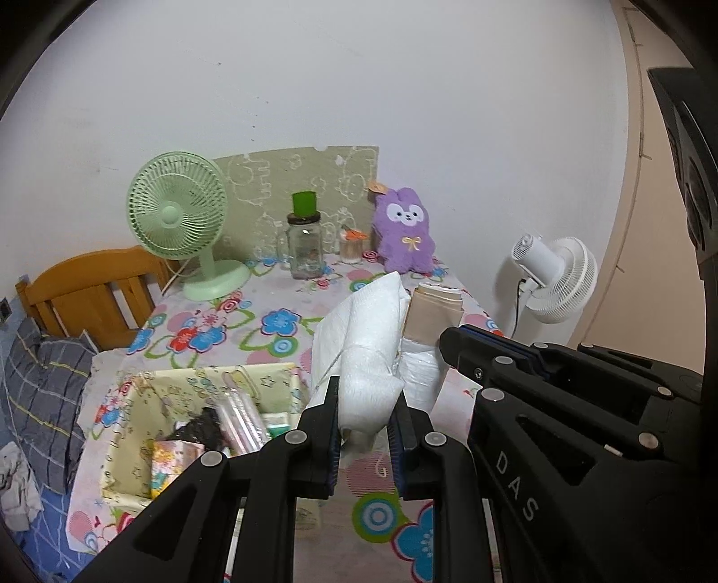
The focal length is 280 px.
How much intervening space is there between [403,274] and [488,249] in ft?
1.242

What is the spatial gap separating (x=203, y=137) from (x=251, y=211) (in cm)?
24.1

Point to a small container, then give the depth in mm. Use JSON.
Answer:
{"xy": [352, 247], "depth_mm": 644}

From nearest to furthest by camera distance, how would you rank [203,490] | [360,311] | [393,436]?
[203,490] → [393,436] → [360,311]

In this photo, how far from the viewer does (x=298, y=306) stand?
1.700 ft

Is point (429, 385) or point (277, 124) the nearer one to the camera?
point (429, 385)

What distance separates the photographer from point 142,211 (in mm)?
357

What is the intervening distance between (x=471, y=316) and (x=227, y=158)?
655mm

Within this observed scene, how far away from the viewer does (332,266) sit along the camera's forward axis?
656 mm

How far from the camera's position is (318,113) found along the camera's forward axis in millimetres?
515

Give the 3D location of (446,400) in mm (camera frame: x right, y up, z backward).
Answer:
(113, -115, -343)

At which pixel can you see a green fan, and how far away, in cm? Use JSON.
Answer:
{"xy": [180, 220], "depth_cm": 38.9}

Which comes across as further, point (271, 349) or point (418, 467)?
point (271, 349)

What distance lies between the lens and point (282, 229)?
67.0 cm

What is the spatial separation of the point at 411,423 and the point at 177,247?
0.523 meters

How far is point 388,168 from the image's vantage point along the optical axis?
0.625m

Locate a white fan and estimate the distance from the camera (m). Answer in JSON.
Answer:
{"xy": [557, 278], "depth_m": 0.657}

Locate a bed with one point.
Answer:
(41, 381)

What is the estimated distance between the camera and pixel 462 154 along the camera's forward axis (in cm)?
62.2

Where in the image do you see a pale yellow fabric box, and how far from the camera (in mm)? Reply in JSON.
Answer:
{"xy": [135, 417], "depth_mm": 202}

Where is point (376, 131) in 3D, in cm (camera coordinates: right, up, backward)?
(3.5, 44.1, -56.4)

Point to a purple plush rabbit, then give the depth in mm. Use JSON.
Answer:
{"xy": [406, 231], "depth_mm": 601}

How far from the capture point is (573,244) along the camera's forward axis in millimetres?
631
